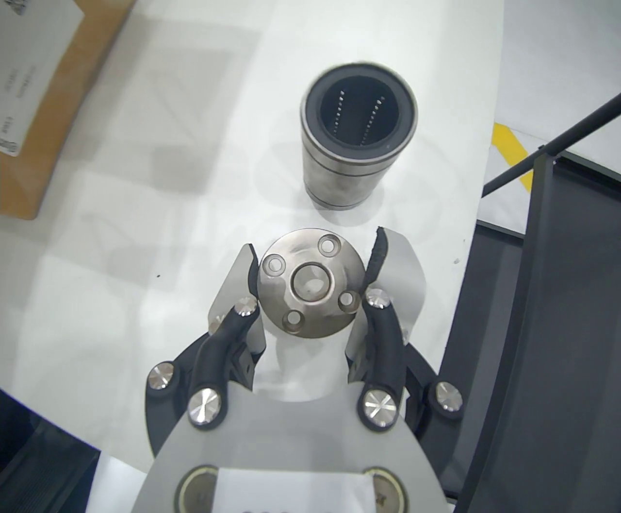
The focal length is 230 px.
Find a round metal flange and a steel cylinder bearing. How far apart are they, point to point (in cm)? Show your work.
Round metal flange: pixel (310, 283), depth ~ 12.4 cm
Steel cylinder bearing: pixel (357, 131), depth ~ 13.6 cm
Difference in the image plane ~ 9.3 cm
Depth difference = 13.6 - 12.4 = 1.2 cm
Straight-line distance = sqrt(difference in the image plane**2 + depth difference**2) = sqrt(9.3**2 + 1.2**2) = 9.4 cm
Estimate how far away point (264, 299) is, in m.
0.120
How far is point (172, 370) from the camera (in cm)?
7.6
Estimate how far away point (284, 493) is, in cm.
4.4
